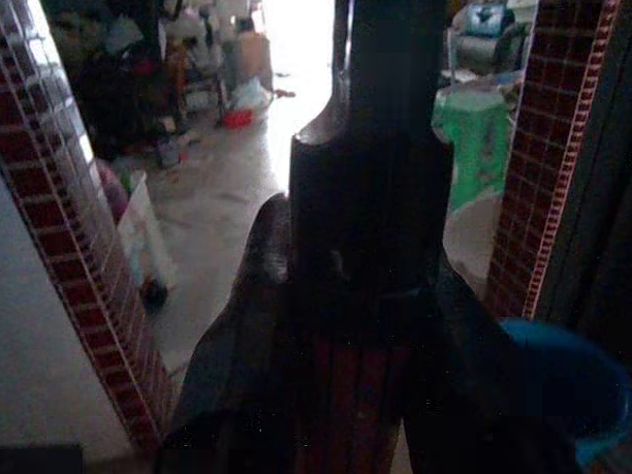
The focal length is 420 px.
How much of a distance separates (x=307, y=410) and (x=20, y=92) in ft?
2.05

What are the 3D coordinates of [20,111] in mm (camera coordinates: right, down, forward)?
(-377, -160, 531)

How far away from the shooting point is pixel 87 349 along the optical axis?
726 millimetres

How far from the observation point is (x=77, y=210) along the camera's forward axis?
629mm

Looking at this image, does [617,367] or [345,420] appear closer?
[345,420]

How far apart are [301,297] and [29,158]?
2.078ft

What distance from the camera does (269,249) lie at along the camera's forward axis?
0.254 ft

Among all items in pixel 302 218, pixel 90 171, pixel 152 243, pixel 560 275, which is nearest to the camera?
pixel 302 218

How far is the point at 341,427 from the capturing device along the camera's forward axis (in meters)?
0.08

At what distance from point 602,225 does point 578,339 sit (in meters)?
0.25

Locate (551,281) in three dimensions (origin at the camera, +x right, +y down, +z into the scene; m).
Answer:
(0.513, 0.097, 0.914)

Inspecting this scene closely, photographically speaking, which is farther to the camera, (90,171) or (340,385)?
(90,171)

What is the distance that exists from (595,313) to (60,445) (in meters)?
1.16

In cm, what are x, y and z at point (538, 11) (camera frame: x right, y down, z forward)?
(42.2, -42.7, 79.3)

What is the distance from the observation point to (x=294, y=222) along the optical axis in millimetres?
63

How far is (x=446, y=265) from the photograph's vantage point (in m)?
0.07

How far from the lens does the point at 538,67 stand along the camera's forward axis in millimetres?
813

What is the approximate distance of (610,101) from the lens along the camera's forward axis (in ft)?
2.39

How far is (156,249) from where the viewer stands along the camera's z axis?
1280 millimetres

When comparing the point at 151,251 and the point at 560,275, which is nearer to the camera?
the point at 560,275

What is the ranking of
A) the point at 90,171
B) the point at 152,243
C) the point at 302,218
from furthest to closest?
the point at 152,243, the point at 90,171, the point at 302,218

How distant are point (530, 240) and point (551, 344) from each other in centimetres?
22.2
